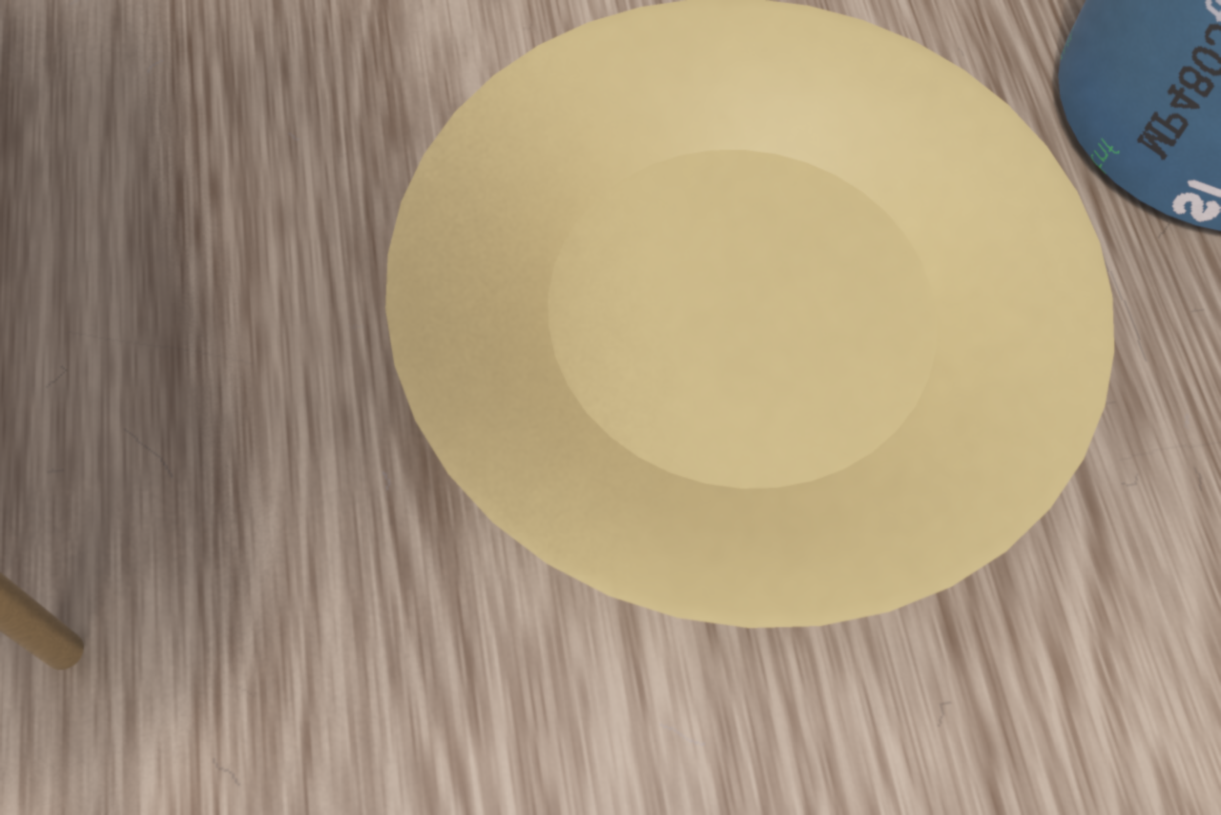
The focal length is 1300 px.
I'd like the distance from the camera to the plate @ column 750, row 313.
29.1 cm
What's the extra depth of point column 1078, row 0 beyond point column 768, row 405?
5.8 cm
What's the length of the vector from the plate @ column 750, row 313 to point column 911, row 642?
8.0 cm
